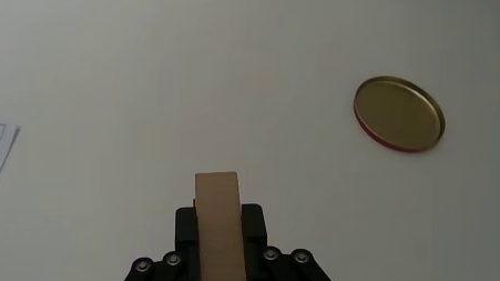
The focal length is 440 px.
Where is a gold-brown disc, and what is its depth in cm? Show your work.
Pixel: (397, 114)
Endpoints: (358, 87), (438, 141)
Apparent size = √((438 - 358)² + (141 - 87)²) = 97 px
Real size ≈ 6.2 cm
Distance = focal length · real size / apparent size = 440 · 6.2 / 97 = 28.1 cm
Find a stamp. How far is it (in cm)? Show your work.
Pixel: (218, 233)
Endpoints: (198, 236), (241, 234)
Apparent size = √((241 - 198)² + (236 - 234)²) = 43 px
Real size ≈ 1.6 cm
Distance = focal length · real size / apparent size = 440 · 1.6 / 43 = 16.4 cm
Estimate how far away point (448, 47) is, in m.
0.342
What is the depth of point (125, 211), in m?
0.251
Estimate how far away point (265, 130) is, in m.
0.287
